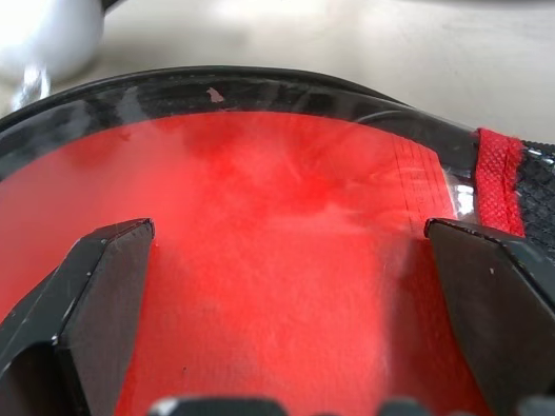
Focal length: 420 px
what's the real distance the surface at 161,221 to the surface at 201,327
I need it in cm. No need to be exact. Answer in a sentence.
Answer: A string stretched from the surface at 161,221 to the surface at 201,327 would measure 3 cm.
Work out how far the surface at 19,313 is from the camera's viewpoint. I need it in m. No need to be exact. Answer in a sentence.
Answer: The surface at 19,313 sits 0.06 m from the camera.
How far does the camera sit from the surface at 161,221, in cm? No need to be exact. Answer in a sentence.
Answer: The range from the camera to the surface at 161,221 is 11 cm.
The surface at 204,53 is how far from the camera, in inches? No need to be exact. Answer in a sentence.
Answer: From the lens, the surface at 204,53 is about 7 in away.
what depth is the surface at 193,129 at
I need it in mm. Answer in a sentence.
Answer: The surface at 193,129 sits 130 mm from the camera.
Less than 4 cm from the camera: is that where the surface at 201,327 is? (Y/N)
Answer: N
